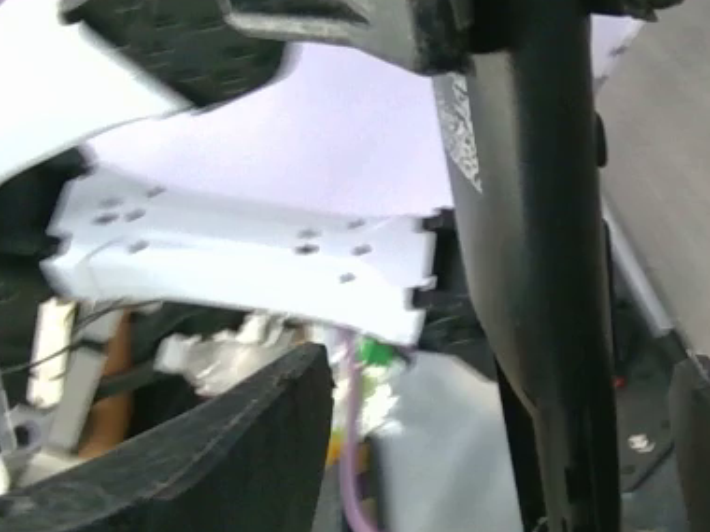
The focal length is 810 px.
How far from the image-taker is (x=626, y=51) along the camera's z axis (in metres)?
0.619

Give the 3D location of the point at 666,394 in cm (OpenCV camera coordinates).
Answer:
(18.0, 7.5, 44.6)

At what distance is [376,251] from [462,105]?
36.4 centimetres

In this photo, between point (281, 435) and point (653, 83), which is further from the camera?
point (653, 83)

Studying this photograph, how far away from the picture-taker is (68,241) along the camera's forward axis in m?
0.454

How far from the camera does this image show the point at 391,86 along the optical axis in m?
0.740

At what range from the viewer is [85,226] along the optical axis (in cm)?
45.5

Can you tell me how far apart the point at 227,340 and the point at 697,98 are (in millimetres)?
551

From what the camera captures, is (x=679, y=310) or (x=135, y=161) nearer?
(x=679, y=310)

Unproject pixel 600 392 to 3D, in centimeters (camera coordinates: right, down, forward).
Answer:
(3.1, 1.6, 9.9)

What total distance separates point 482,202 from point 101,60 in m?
0.241

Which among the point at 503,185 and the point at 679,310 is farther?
the point at 679,310

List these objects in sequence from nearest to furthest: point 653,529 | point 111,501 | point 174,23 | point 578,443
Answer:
1. point 111,501
2. point 578,443
3. point 174,23
4. point 653,529

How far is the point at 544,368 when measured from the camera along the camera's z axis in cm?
9.7

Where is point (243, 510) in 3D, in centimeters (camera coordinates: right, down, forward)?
(-1.3, 3.0, 10.3)

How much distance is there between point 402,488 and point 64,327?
0.342 metres

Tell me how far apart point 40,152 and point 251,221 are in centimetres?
11.8

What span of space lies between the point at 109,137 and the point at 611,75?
43.4 centimetres

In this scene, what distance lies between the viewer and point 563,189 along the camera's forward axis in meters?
0.084

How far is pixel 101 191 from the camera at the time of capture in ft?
1.522

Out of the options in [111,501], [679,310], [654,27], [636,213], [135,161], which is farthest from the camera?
[135,161]

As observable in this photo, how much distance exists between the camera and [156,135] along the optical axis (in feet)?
2.473

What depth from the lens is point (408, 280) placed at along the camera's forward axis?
443mm
